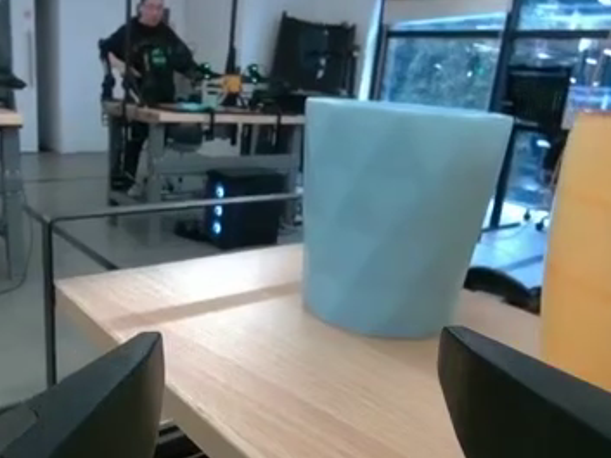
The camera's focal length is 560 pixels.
**Question:** What's the minimum gripper opening that fits around the blue mug?
**Answer:** 7.7 centimetres

**Question:** what depth is the blue mug at
**Answer:** 22.7 centimetres

**Question:** how far is the blue mug near (402, 218) from the shelf near (277, 374) in real life
**Answer:** 8.0 centimetres

